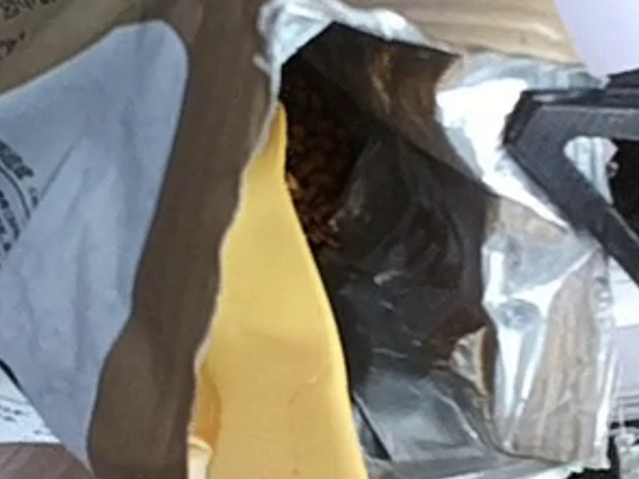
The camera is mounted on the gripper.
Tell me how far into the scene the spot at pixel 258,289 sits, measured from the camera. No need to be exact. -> 5 inches
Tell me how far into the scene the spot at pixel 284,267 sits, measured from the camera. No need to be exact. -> 5 inches
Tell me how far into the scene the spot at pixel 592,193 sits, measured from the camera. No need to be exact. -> 7 inches
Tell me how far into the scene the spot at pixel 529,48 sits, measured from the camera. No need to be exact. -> 6 inches
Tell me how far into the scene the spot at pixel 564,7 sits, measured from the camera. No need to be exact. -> 25 inches
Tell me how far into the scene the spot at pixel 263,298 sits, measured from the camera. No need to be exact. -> 5 inches
